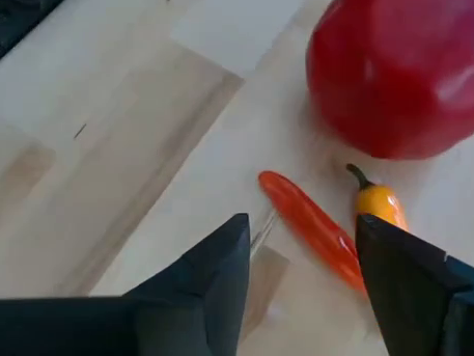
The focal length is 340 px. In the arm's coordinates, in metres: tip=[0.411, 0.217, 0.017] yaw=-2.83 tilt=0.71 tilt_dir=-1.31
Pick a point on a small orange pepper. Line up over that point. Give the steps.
Small orange pepper: at (379, 202)
Spot straight below the gripper: (305, 234)
Error right in the image ≈ 0.027 m
Error up in the image ≈ 0.011 m
Image right, in the arm's axes = (cos(yaw), sin(yaw)) = (cos(-2.83), sin(-2.83)) = (-0.952, -0.307)
Image up, in the arm's axes = (-sin(yaw), cos(yaw)) = (0.307, -0.952)
Move = error right · image right + error up · image up = 0.027 · (-0.952, -0.307) + 0.011 · (0.307, -0.952) = (-0.022, -0.019) m
Target = tip + move = (0.411, 0.217) + (-0.022, -0.019) = (0.389, 0.198) m
Length of the move = √((-0.022)² + (-0.019)²) = 0.029 m
Lined up to begin with (within 0.02 m)? 0.029 ≥ 0.02, so no
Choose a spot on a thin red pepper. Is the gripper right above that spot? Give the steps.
Thin red pepper: at (310, 229)
Spot straight below the gripper: (305, 234)
Error right in the image ≈ 0.002 m
Error up in the image ≈ 0.002 m
Image right, in the arm's axes = (cos(yaw), sin(yaw)) = (cos(-2.83), sin(-2.83)) = (-0.952, -0.307)
Image up, in the arm's axes = (-sin(yaw), cos(yaw)) = (0.307, -0.952)
Move = error right · image right + error up · image up = 0.002 · (-0.952, -0.307) + 0.002 · (0.307, -0.952) = (-0.001, -0.003) m
Target = tip + move = (0.411, 0.217) + (-0.001, -0.003) = (0.410, 0.214) m
Length of the move = √((-0.001)² + (-0.003)²) = 0.003 m
Lined up (within 0.02 m)? 0.003 < 0.02, so yes
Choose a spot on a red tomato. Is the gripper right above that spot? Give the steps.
Red tomato: at (412, 66)
Spot straight below the gripper: (305, 234)
Error right in the image ≈ 0.024 m
Error up in the image ≈ 0.038 m
Image right, in the arm's axes = (cos(yaw), sin(yaw)) = (cos(-2.83), sin(-2.83)) = (-0.952, -0.307)
Image up, in the arm's axes = (-sin(yaw), cos(yaw)) = (0.307, -0.952)
Move = error right · image right + error up · image up = 0.024 · (-0.952, -0.307) + 0.038 · (0.307, -0.952) = (-0.011, -0.044) m
Target = tip + move = (0.411, 0.217) + (-0.011, -0.044) = (0.400, 0.173) m
Length of the move = √((-0.011)² + (-0.044)²) = 0.045 m
Lined up (within 0.02 m)? 0.045 ≥ 0.02, so no
